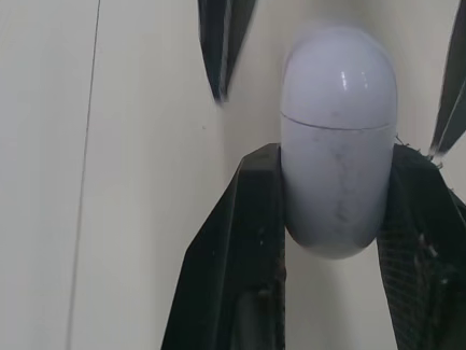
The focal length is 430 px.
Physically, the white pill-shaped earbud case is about 0.04 m in length.
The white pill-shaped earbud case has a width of 0.02 m.
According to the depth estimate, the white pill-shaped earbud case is 0.07 m from the camera.
